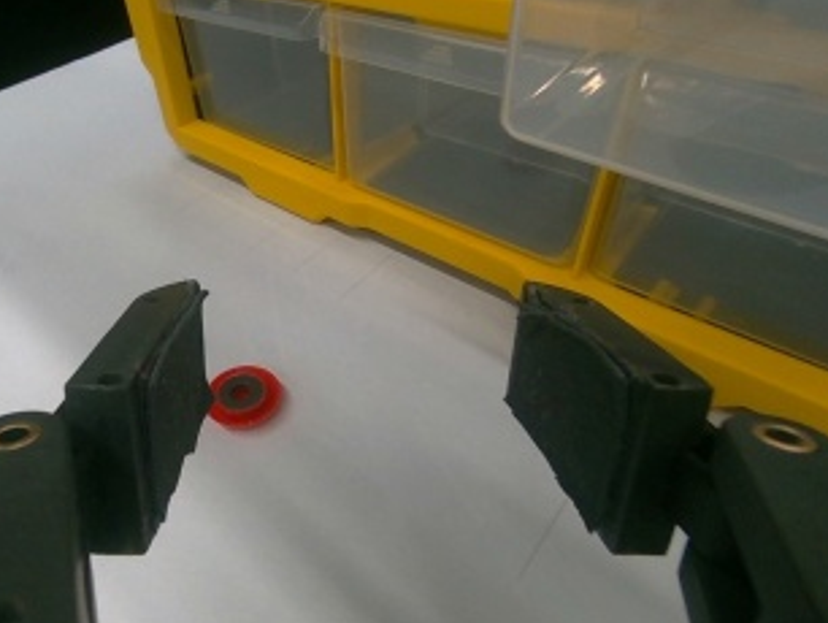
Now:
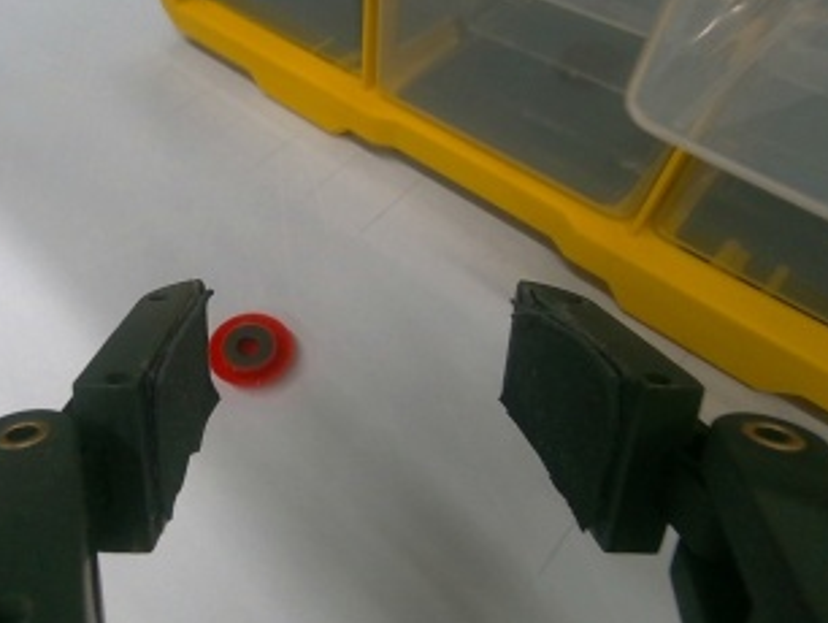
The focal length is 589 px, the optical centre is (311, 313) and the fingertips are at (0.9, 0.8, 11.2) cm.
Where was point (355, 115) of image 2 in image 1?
[332, 202]
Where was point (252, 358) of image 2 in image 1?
[244, 402]
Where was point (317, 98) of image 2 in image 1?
[299, 191]
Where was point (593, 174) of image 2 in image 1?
[537, 233]
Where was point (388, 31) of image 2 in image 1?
[354, 132]
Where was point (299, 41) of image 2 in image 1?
[282, 149]
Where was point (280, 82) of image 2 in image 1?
[267, 182]
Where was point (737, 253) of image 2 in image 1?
[669, 289]
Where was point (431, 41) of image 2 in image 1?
[394, 142]
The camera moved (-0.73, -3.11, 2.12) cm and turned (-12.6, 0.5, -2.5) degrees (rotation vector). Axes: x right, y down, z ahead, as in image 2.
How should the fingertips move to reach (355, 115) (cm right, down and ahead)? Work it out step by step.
Match in image 1: (332, 202)
Lens distortion: small
With the camera's turn undone = (332, 202) rotated by (12.6, -0.5, 2.5) degrees = (336, 61)
Disparity in y = 61 - 115 = -54 px
Pixels from centre = 61 - 313 = -252 px
Depth = (focal length · move down - pixels from centre · move ahead) / disparity = (589 · (-3.11) - (-252) · 2.12) / (-54) = (-1831.79 - (-534.24)) / (-54) = -1297.55 / (-54) = 24.0 cm
Right of the camera = (x - centre x) · depth / focal length = (355 - 311) · 24.0 / 589 = 1.8 cm
Down from the camera = (y - centre y) · depth / focal length = (115 - 313) · 24.0 / 589 = -8.1 cm
Offset = (right, down, depth) - fingertips = (1.8, -8.1, 24.0) - (0.9, 0.8, 11.2) = (0.9, -8.9, 12.8) cm
Would the fingertips close on that exact spot? no
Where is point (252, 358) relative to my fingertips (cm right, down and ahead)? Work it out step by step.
Match in image 1: (244, 402)
Lens distortion: small
With the camera's turn undone = (244, 402) rotated by (12.6, -0.5, 2.5) degrees = (238, 269)
Disparity in y = 269 - 358 = -89 px
Pixels from centre = 269 - 313 = -44 px
Depth = (focal length · move down - pixels from centre · move ahead) / disparity = (589 · (-3.11) - (-44) · 2.12) / (-89) = (-1831.79 - (-93.28)) / (-89) = -1738.51 / (-89) = 19.5 cm
Right of the camera = (x - centre x) · depth / focal length = (252 - 311) · 19.5 / 589 = -2.0 cm
Down from the camera = (y - centre y) · depth / focal length = (358 - 313) · 19.5 / 589 = 1.5 cm
Offset = (right, down, depth) - fingertips = (-2.0, 1.5, 19.5) - (0.9, 0.8, 11.2) = (-2.9, 0.7, 8.3) cm
Would the fingertips close on that exact spot? no
